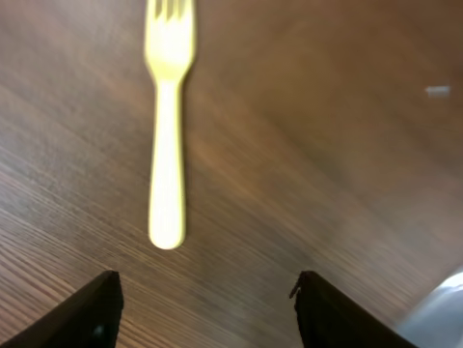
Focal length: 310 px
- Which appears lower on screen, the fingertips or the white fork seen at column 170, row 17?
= the fingertips
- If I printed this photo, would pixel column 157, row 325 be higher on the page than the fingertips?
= no
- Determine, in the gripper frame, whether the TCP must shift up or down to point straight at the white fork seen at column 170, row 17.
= up
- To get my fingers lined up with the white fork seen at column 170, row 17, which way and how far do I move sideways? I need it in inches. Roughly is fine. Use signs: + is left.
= 1
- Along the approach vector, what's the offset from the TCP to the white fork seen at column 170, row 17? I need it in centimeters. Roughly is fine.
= 12
